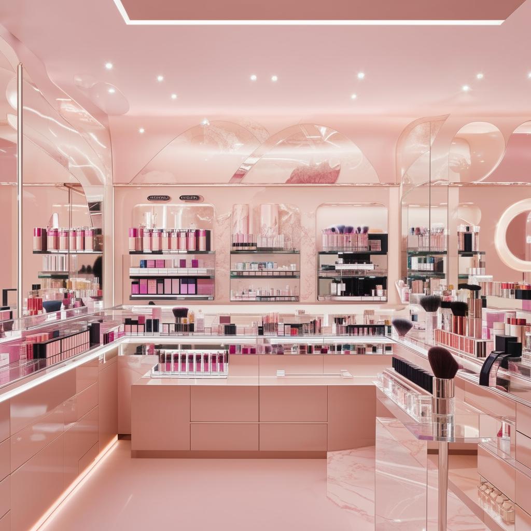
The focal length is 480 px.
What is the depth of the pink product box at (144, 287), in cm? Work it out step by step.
Edge pixels: (143, 278), (143, 294)
Actual size ≈ 17.7 cm
Size in pixels = 294 - 278 = 16 px
Distance from the camera = focal length × actual size / size in pixels = 480 × 17.7 / 16 = 531.0 cm
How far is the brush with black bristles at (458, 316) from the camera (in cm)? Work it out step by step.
Edge pixels: (459, 301), (459, 334)
Actual size ≈ 21.5 cm
Size in pixels = 334 - 301 = 33 px
Distance from the camera = focal length × actual size / size in pixels = 480 × 21.5 / 33 = 312.7 cm
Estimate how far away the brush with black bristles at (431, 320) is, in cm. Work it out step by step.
Edge pixels: (430, 295), (430, 345)
Actual size ≈ 37.4 cm
Size in pixels = 345 - 295 = 50 px
Distance from the camera = focal length × actual size / size in pixels = 480 × 37.4 / 50 = 359.0 cm
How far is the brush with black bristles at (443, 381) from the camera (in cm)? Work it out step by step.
Edge pixels: (440, 346), (446, 416)
Actual size ≈ 28.2 cm
Size in pixels = √((446 - 440)² + (416 - 346)²) = 70 px
Distance from the camera = focal length × actual size / size in pixels = 480 × 28.2 / 70 = 193.4 cm
